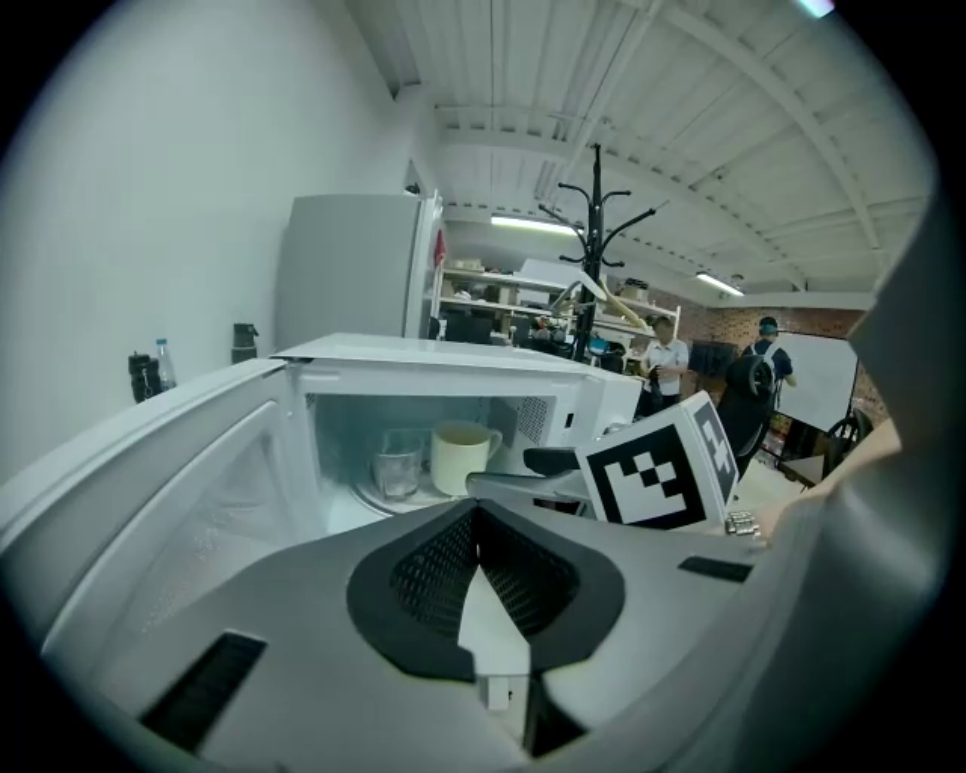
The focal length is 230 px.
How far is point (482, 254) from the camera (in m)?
3.416
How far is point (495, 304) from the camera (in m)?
3.338
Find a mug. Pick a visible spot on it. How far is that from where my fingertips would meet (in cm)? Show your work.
Where the fingertips would meet: pixel (492, 485), depth ≈ 11.0 cm
Mug: pixel (458, 458), depth ≈ 29.7 cm
Ahead = object depth − fingertip depth = 29.7 − 11.0 = 18.7 cm
Right of the fingertips ≈ -3.3 cm
Down from the fingertips ≈ 5.1 cm
Straight-line distance = √(ahead² + right² + down²) = √(18.7² + (-3.3)² + 5.1²) = 19.7 cm
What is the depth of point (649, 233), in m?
2.602
